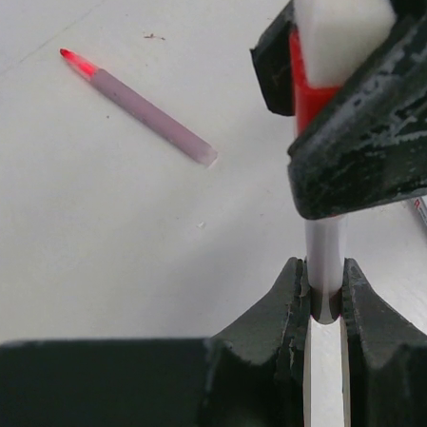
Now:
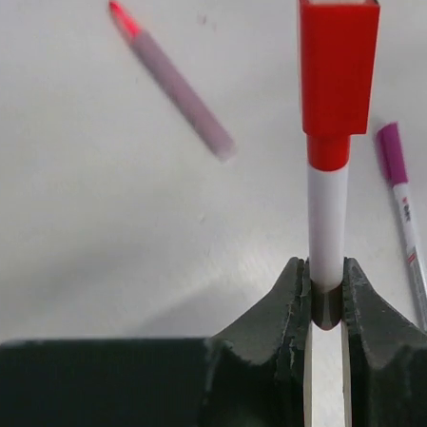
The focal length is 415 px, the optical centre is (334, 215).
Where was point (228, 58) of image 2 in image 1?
[185, 66]
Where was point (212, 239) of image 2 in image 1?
[217, 242]
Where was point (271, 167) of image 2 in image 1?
[254, 158]
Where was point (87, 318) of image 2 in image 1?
hidden
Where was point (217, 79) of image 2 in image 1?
[180, 90]
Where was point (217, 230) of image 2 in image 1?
[219, 232]
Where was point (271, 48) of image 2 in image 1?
[223, 41]
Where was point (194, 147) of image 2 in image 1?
[177, 162]
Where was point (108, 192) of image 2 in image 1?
[114, 226]
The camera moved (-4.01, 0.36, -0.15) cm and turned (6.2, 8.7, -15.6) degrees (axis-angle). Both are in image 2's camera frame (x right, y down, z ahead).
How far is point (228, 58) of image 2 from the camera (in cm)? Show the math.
Same point in image 1: (185, 66)
Lens distortion: small
Corrected for the turn = (185, 66) rotated by (-6.2, -8.7, 15.6) degrees = (159, 64)
Disparity in x = 159 - 228 = -69 px
Pixels from centre = 159 - 334 = -175 px
Depth = (focal length * move right - pixels from centre * move ahead) / disparity = (415 * (-4.01) - (-175) * (-0.15)) / (-69) = (-1664.15 - 26.25) / (-69) = -1690.4 / (-69) = 24.5 cm
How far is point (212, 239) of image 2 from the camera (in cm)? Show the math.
Same point in image 1: (217, 242)
Lens distortion: small
Corrected for the turn = (217, 242) rotated by (-6.2, -8.7, 15.6) degrees = (135, 246)
Disparity in x = 135 - 212 = -77 px
Pixels from centre = 135 - 334 = -199 px
Depth = (focal length * move right - pixels from centre * move ahead) / disparity = (415 * (-4.01) - (-199) * (-0.15)) / (-77) = (-1664.15 - 29.85) / (-77) = -1694 / (-77) = 22.0 cm
